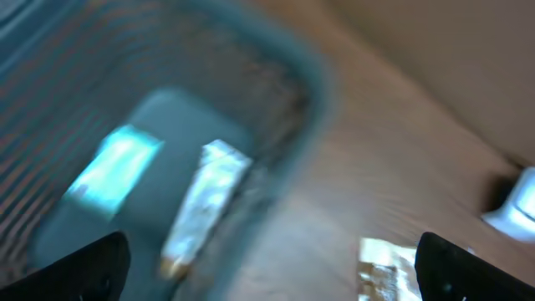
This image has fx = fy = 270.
how long the pale blue packet at [113, 163] is, in m? No need to be exact.
0.15m
the depth at the pale blue packet at [113, 163], in m? No need to be exact.
0.45m
Taking depth into account, what's the distance between the whitish packet at [205, 205] and the pale blue packet at [113, 163], in m? No need to be exact.
0.17m
